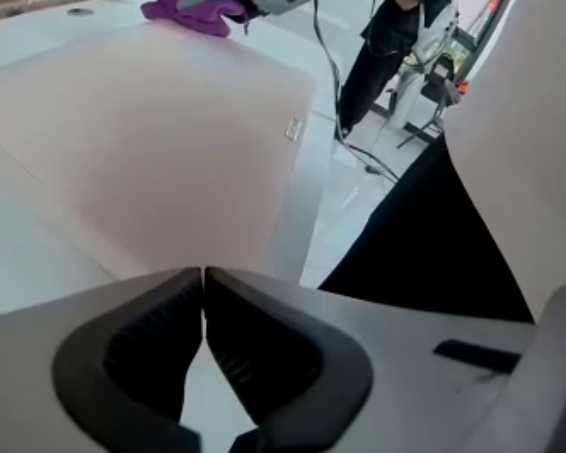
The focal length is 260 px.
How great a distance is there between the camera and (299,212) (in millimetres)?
261

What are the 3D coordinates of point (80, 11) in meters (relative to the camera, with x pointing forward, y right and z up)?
(0.288, -0.391, 0.420)

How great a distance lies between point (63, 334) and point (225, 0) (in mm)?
379

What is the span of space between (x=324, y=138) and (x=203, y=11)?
248mm

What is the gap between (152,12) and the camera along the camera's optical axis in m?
0.255

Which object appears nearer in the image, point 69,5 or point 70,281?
point 70,281

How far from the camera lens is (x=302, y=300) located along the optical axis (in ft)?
0.304

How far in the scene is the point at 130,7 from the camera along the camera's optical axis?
373mm

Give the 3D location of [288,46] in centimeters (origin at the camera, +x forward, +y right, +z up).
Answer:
(58.7, 4.1, 46.6)

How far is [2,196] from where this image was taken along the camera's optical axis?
4.81 inches

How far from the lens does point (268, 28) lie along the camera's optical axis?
0.630m

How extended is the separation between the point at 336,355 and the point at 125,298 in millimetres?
66

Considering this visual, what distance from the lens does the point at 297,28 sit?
107.8cm

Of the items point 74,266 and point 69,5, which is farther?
point 69,5

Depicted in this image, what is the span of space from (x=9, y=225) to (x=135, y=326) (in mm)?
153

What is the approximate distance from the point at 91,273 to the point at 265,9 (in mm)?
357

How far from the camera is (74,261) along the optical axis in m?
0.139

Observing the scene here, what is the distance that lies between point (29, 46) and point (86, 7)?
0.797ft

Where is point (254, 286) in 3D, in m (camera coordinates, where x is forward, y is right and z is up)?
(0.099, -0.010, -0.022)

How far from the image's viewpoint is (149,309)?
77 mm
